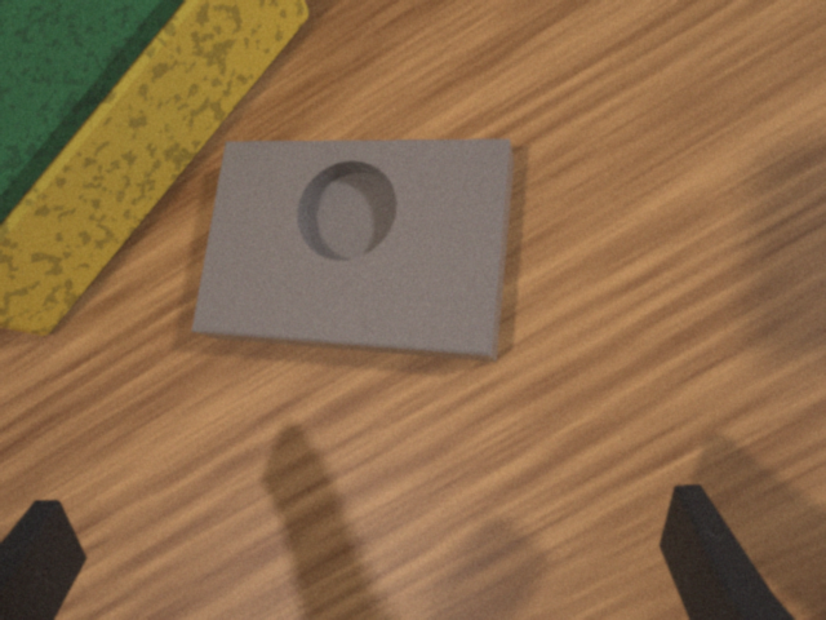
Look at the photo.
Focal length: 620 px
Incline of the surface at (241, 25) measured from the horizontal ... 90 deg
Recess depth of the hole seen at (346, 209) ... 0.6 cm
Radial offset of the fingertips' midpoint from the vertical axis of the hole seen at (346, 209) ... 6.3 cm
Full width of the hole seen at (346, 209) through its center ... 2.3 cm
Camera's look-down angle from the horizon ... 72 deg
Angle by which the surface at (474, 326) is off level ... 0 deg
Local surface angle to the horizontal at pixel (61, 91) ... 0 deg
